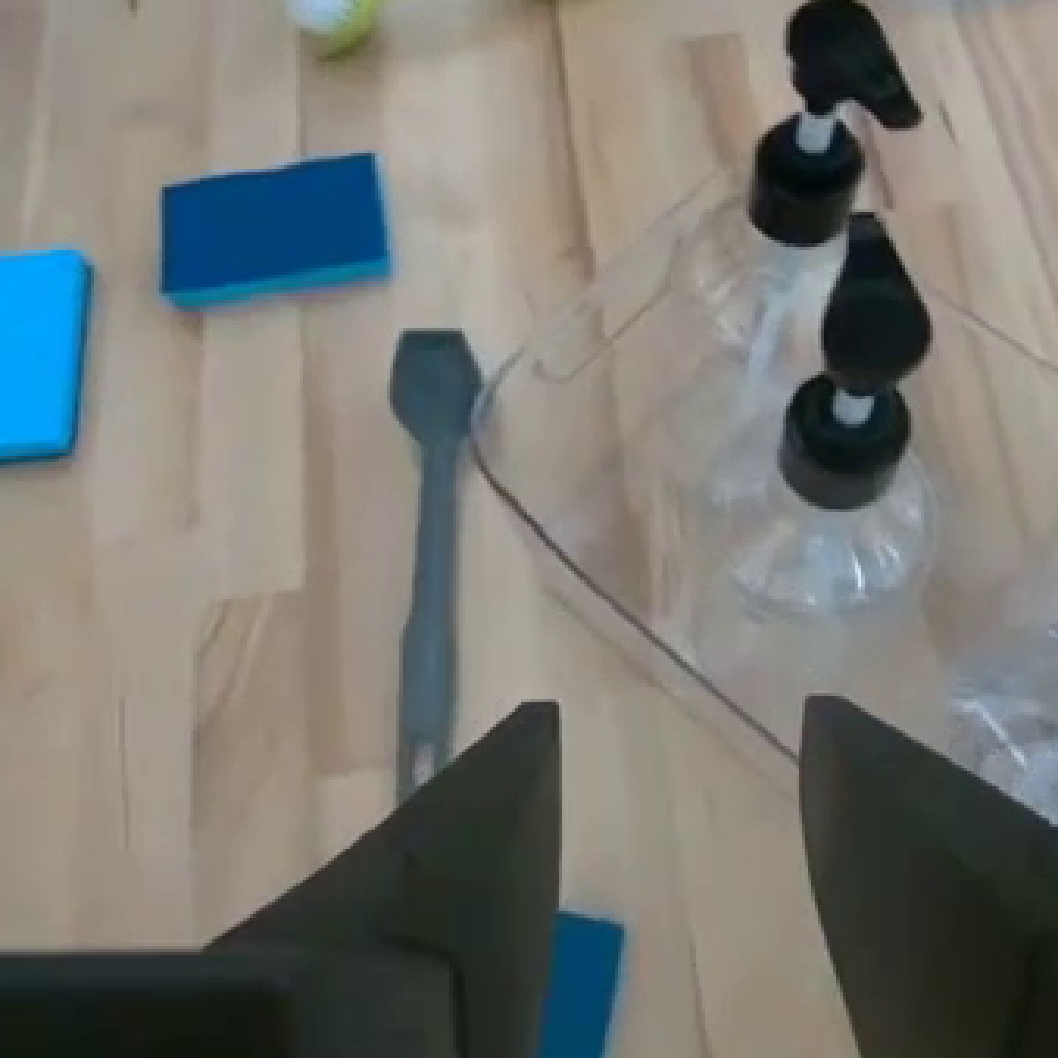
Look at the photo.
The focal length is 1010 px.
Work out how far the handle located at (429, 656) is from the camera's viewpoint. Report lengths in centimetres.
40.8 cm
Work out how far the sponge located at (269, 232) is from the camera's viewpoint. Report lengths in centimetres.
47.5 cm
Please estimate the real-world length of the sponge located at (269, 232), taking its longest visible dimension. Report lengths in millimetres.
104 mm
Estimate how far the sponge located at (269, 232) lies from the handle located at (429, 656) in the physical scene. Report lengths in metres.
0.223 m
